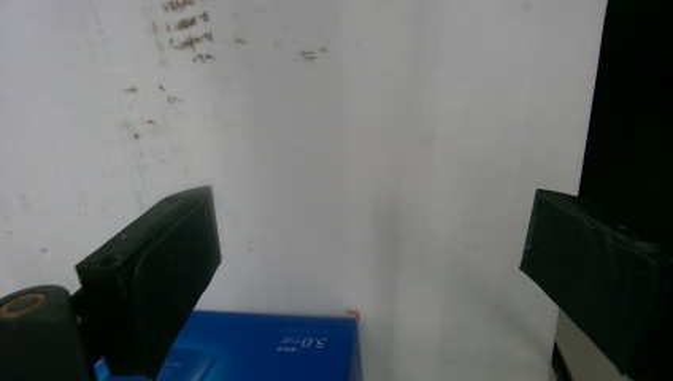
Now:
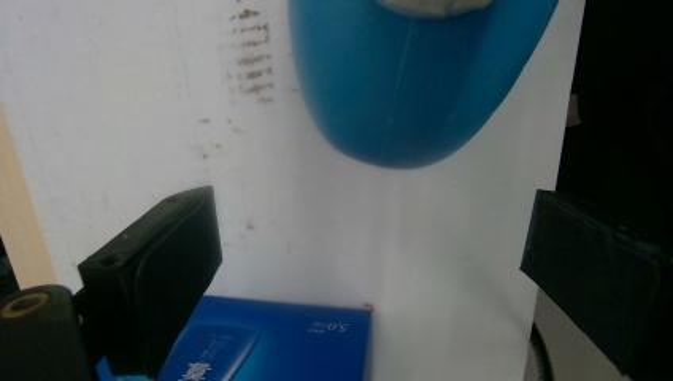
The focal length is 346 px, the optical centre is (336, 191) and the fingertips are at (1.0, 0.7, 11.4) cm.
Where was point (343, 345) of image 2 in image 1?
[321, 364]
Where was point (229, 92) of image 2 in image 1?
[157, 50]
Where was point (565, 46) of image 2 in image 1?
out of view
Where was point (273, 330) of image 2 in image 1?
[233, 351]
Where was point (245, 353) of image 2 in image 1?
[196, 379]
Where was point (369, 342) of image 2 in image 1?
[353, 356]
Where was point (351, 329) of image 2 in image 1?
[330, 344]
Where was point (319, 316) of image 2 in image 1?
[291, 330]
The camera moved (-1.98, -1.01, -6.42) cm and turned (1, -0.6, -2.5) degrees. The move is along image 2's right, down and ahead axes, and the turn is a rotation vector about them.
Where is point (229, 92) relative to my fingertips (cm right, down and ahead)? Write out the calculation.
Same point in image 1: (157, 50)
Lens distortion: small
Corrected for the turn = (157, 50) rotated by (-1, 0.6, 2.5) degrees = (169, 50)
Shift in x = 169 - 229 = -60 px
Pixels from centre = 169 - 336 = -167 px
Depth = (focal length × move right - pixels from centre × move ahead) / shift = (346 × (-1.98) - (-167) × (-6.42)) / (-60) = (-685.08 - 1072.14) / (-60) = -1757.22 / (-60) = 29.3 cm
Right of the camera = (x - centre x) × depth / focal length = (229 - 336) × 29.3 / 346 = -9.1 cm
Down from the camera = (y - centre y) × depth / focal length = (92 - 191) × 29.3 / 346 = -8.4 cm
Offset = (right, down, depth) - fingertips = (-9.1, -8.4, 29.3) - (1.0, 0.7, 11.4) = (-10.1, -9.1, 17.9) cm
Between the fingers? no
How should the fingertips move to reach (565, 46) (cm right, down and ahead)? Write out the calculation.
Same point in image 1: out of view, so can't triangulate
Depth ≈ 24.0 cm
Right of the camera ≈ 16.1 cm
Down from the camera ≈ -10.1 cm
Offset = (right, down, depth) - fingertips = (16.1, -10.1, 24.0) - (1.0, 0.7, 11.4) = (15.1, -10.8, 12.6) cm
Between the fingers? no
